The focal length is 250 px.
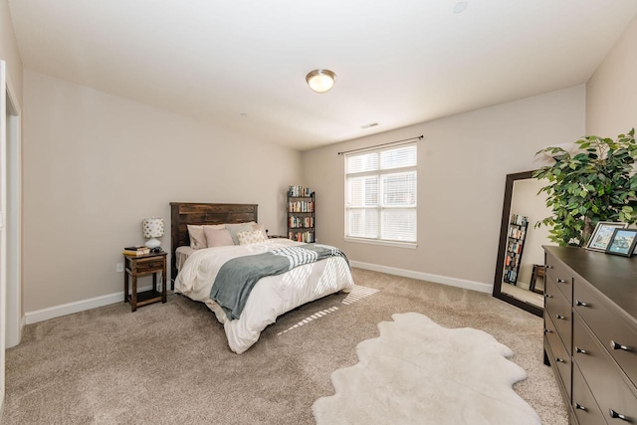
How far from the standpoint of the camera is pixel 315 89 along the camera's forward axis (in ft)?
8.69

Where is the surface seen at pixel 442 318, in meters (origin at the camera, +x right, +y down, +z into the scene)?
(1.35, 1.15, 2.77)

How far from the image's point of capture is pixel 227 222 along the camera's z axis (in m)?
4.27

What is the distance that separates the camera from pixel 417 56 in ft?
7.71

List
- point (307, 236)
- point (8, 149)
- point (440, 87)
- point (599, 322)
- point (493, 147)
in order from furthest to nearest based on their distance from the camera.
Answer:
point (307, 236) > point (493, 147) > point (440, 87) > point (8, 149) > point (599, 322)

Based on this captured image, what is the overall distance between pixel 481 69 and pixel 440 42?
733 mm

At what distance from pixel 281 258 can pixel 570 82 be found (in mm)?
3755

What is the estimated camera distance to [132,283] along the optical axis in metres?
2.89

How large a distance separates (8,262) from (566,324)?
4.03 meters

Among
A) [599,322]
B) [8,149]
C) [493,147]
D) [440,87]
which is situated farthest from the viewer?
[493,147]

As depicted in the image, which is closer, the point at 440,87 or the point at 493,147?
the point at 440,87

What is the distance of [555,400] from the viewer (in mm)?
1588

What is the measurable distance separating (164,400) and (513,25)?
11.9 ft

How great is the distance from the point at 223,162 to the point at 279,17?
2840 mm

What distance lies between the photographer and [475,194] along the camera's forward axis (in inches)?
144

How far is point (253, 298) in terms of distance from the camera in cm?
226

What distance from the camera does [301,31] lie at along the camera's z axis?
203 centimetres

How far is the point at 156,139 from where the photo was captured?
353 cm

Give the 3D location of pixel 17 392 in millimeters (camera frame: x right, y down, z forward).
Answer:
(-1958, 1171, 1656)

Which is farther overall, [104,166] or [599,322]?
[104,166]

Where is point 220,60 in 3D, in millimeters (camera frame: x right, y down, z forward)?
(-925, -1436, 2402)

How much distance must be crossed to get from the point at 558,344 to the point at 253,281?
219cm

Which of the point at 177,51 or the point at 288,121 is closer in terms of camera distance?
the point at 177,51
